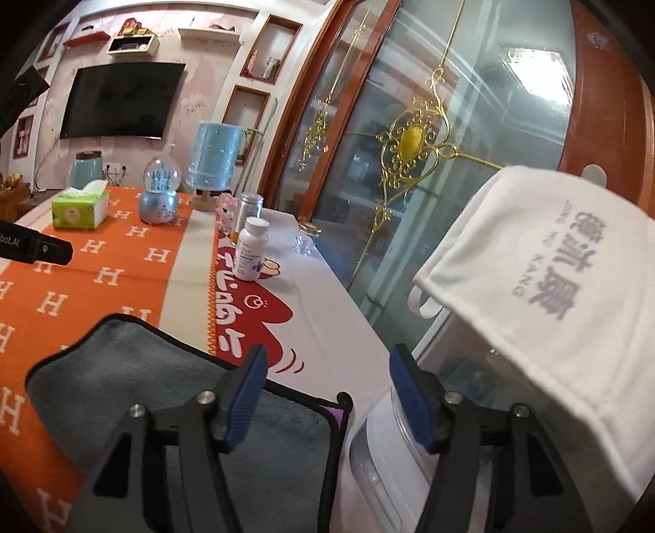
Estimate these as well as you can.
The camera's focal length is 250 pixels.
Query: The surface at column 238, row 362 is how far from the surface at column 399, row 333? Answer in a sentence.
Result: A string stretched from the surface at column 399, row 333 to the surface at column 238, row 362 would measure 29.6 cm.
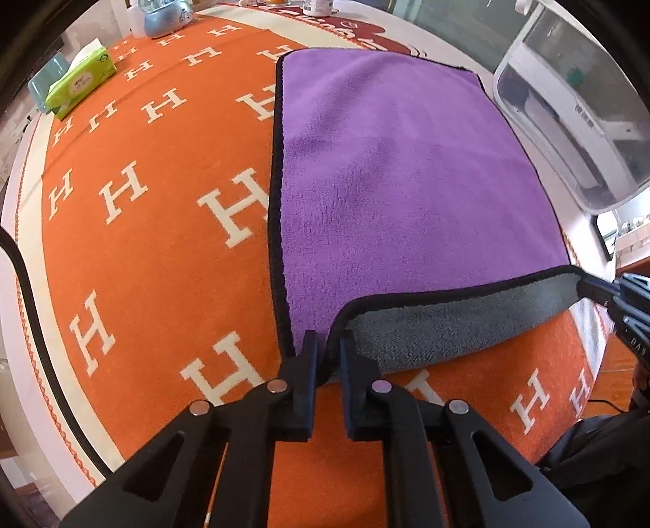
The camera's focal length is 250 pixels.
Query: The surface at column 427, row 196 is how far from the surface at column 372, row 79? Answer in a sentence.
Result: A string stretched from the surface at column 372, row 79 to the surface at column 427, row 196 would measure 14.6 cm.
